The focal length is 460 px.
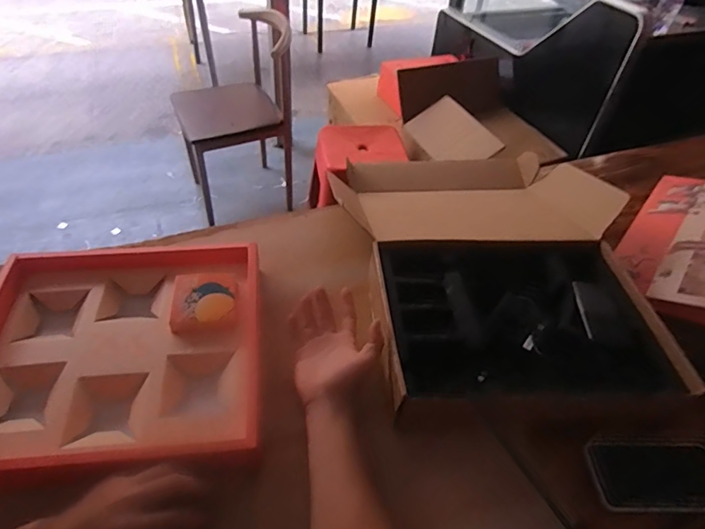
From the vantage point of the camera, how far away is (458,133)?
1663mm

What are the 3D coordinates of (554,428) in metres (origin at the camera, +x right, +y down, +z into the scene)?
(0.245, 0.201, 0.580)

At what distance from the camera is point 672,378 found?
0.588 m

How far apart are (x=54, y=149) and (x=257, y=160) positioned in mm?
1091

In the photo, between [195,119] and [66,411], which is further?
[195,119]

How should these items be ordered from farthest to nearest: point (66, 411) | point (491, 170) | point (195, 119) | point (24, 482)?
point (195, 119) > point (491, 170) > point (66, 411) > point (24, 482)

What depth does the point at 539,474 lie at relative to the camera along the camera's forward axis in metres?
0.555

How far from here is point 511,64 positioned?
1.959 metres

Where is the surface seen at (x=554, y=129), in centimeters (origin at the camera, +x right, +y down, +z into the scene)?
(86.2, -58.1, 203.4)

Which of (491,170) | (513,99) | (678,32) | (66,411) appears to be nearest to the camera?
(66,411)

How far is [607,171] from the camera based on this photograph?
3.578 ft

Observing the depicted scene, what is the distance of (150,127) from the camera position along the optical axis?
2.515 meters

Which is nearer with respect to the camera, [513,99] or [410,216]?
[410,216]

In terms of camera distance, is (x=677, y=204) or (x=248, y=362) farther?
(x=677, y=204)

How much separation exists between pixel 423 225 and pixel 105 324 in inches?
25.69

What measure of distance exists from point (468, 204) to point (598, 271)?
0.346 meters

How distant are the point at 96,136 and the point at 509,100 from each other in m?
2.139

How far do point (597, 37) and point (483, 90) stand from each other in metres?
0.443

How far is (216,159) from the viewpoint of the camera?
2.375m

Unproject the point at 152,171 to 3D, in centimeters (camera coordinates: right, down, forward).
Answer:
(-100.6, -46.7, 224.8)

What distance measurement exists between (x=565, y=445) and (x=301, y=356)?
0.342m

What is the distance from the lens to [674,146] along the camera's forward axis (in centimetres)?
115.2

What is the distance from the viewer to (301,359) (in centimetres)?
60.7
